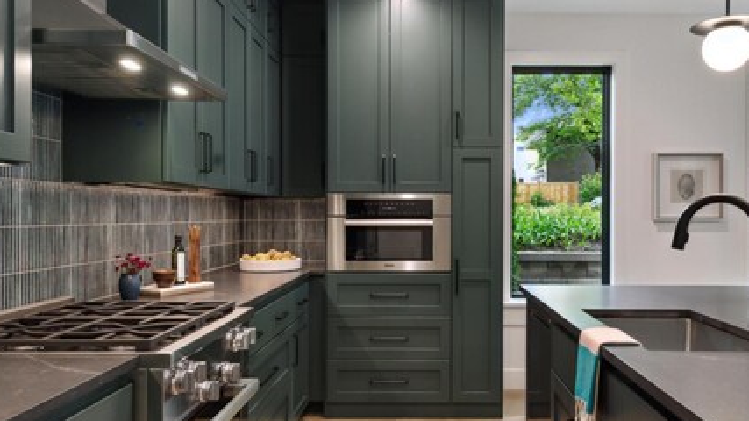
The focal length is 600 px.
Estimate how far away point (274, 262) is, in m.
3.555
